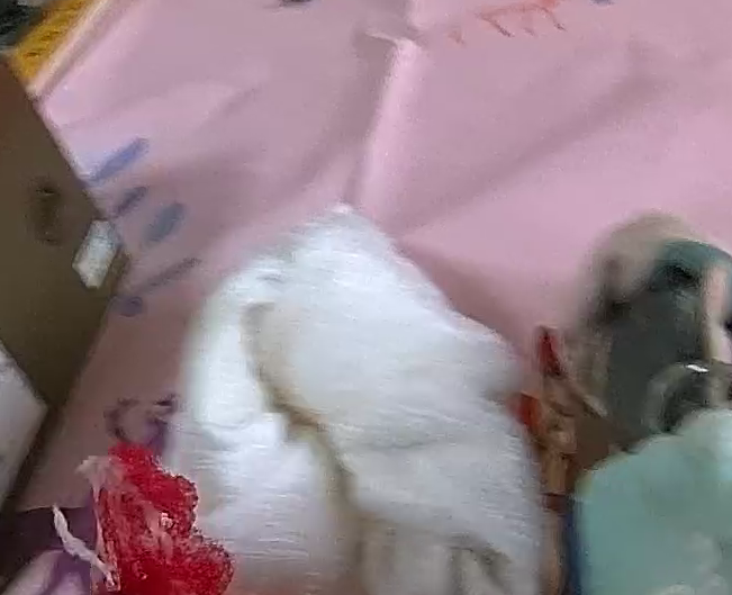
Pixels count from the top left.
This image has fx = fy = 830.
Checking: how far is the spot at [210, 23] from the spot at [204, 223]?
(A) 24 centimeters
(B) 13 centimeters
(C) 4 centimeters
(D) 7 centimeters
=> A
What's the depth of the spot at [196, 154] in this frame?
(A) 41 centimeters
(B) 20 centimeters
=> A
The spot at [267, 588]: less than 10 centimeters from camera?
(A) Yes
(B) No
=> B
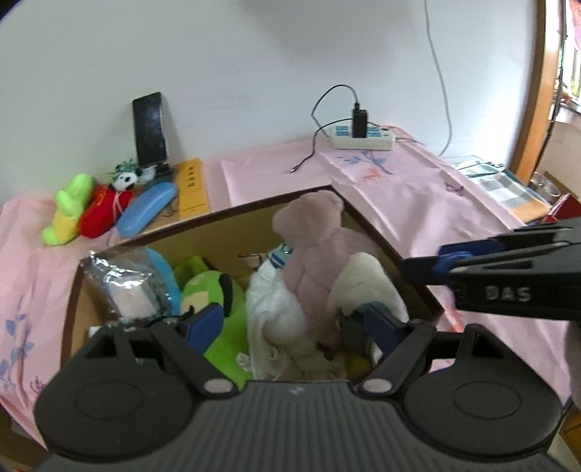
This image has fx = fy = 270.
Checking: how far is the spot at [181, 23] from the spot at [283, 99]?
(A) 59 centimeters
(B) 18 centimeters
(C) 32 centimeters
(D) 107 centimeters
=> C
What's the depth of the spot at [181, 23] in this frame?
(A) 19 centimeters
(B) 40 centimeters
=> B
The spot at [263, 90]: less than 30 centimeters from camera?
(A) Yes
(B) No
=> B
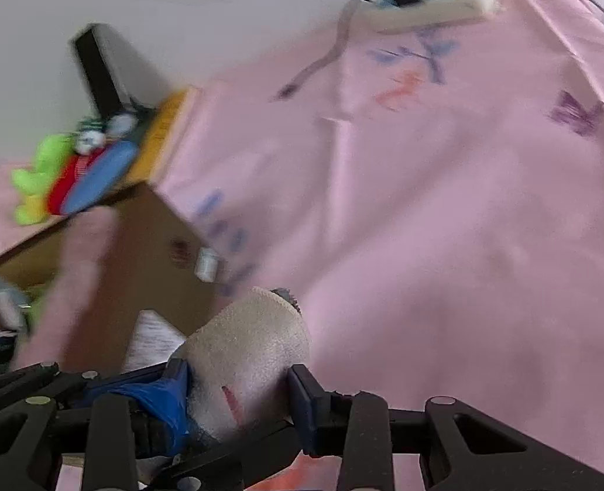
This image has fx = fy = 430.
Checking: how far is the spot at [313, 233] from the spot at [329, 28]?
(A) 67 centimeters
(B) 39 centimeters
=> B
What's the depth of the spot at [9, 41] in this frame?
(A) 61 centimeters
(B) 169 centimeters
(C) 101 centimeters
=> A
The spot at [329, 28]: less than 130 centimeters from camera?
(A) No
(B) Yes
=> B
